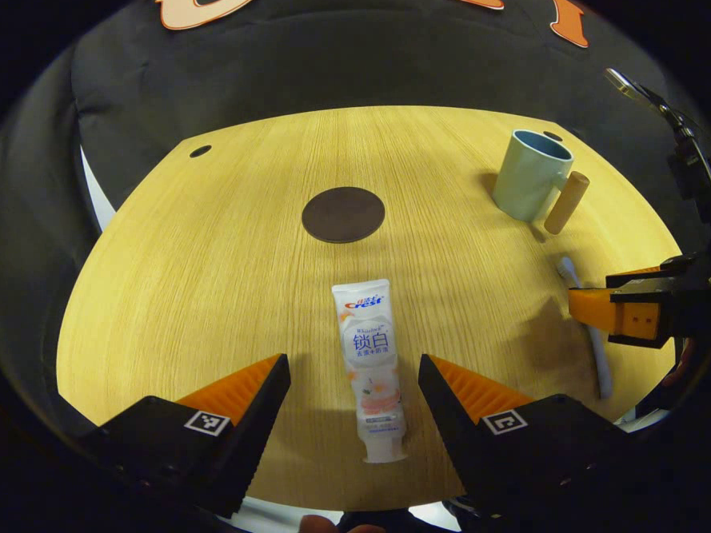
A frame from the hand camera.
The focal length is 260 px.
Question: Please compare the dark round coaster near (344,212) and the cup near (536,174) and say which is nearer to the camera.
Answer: The cup

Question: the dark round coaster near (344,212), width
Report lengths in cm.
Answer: 9.3 centimetres

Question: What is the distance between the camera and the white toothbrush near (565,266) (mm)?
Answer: 195 millimetres

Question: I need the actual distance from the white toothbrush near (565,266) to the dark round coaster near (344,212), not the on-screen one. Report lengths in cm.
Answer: 25.3 centimetres

